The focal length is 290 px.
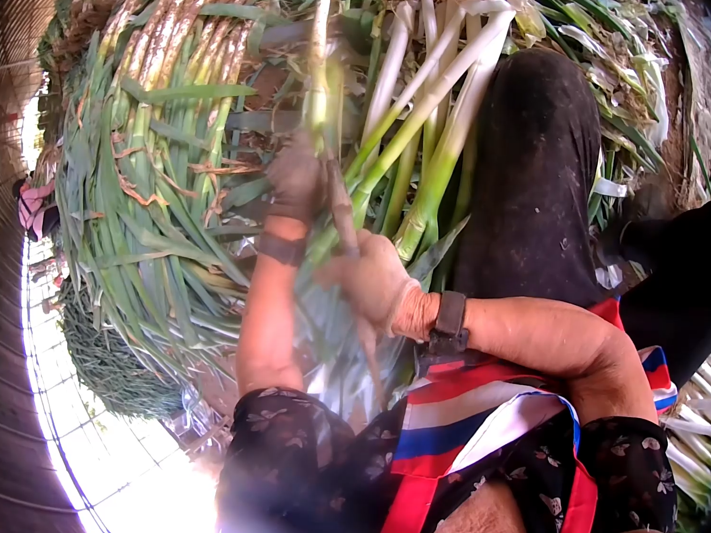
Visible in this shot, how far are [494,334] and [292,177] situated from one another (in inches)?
11.31

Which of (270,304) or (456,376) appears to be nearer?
(456,376)

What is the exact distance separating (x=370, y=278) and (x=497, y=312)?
12.1cm

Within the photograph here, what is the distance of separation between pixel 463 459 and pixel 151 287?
0.537 meters

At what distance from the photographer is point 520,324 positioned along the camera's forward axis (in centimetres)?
23.2

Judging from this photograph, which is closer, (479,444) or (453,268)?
(479,444)

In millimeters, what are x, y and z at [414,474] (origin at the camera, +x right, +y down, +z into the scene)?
(45, 152, 171)

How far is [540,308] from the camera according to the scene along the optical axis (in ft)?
0.749

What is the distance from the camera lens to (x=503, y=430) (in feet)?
0.595

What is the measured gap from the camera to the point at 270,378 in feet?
1.064

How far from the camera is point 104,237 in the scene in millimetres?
388

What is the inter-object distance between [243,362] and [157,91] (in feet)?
1.501

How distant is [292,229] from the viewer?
13.72 inches

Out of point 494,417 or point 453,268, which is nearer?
point 494,417

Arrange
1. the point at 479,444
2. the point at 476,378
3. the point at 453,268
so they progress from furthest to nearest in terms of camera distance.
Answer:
the point at 453,268, the point at 476,378, the point at 479,444

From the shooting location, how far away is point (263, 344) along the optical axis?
0.345m

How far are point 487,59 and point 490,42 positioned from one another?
0.024m

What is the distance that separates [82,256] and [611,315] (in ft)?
2.752

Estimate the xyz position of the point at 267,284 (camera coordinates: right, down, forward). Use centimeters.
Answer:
(-11.0, 2.2, 35.6)

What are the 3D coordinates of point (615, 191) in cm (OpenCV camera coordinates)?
(60.1, -17.1, 45.5)

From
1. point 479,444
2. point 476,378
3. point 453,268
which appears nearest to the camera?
point 479,444

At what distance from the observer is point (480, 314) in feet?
0.803

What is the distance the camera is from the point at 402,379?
0.408m
